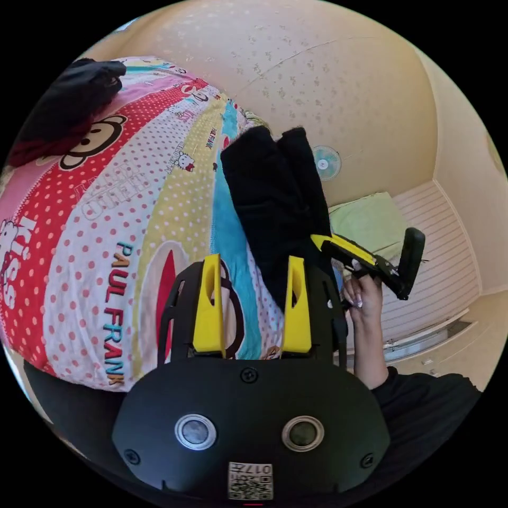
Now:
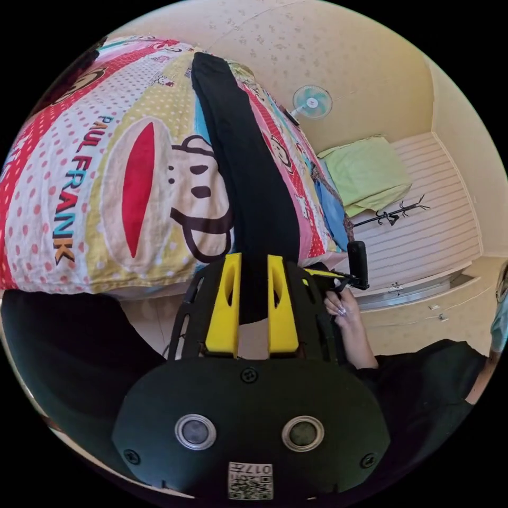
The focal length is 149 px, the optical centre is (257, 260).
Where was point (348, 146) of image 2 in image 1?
[353, 203]
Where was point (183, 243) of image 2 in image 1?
hidden
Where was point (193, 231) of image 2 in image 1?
hidden
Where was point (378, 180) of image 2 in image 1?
[379, 237]
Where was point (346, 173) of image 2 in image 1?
[349, 230]
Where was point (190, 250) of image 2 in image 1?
hidden
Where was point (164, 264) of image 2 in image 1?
hidden
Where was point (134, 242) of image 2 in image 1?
hidden
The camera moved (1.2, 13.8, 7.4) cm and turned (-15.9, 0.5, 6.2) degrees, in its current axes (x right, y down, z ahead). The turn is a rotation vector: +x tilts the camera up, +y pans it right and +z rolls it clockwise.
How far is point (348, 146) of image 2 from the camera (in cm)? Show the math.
Same point in image 1: (353, 203)
Lens distortion: too large to triangulate
Depth by eye: about 169.9 cm
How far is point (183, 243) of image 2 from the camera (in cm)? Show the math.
Same point in image 1: hidden, so can't triangulate
Depth by eye: about 15.2 cm
